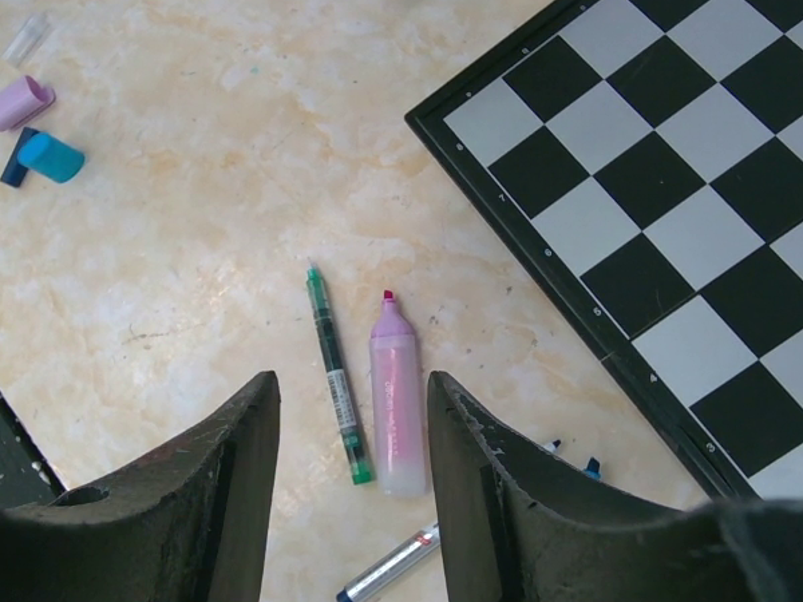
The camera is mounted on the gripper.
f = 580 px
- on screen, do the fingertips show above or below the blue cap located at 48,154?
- In the photo, the fingertips are below the blue cap located at 48,154.
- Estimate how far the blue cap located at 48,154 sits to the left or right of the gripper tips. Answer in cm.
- Probably 19.6cm left.
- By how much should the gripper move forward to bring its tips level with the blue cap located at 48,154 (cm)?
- The blue cap located at 48,154 is 22.4cm ahead.
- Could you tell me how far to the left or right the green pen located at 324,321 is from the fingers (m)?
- It comes to 0.020m left.
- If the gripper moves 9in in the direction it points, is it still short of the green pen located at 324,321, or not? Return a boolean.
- false
